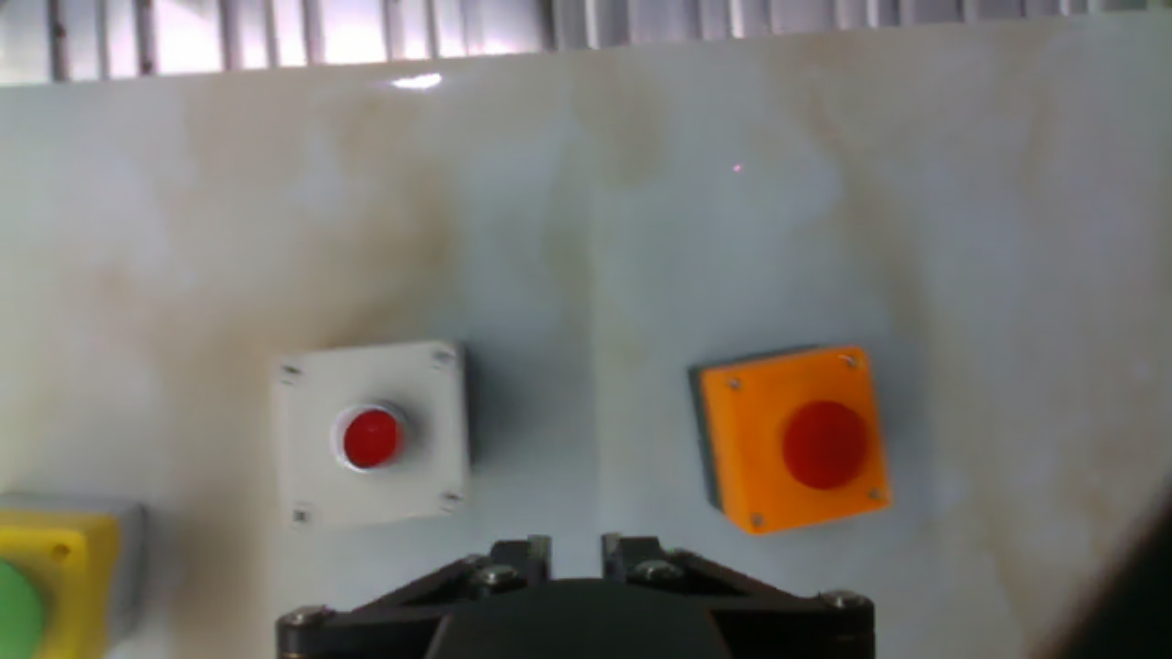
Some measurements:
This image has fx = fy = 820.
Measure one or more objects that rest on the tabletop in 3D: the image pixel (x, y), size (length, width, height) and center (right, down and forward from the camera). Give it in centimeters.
- orange push button box: [788, 438], [8.2, 7.0, 7.2], [9.8, 5.2, 41.2] cm

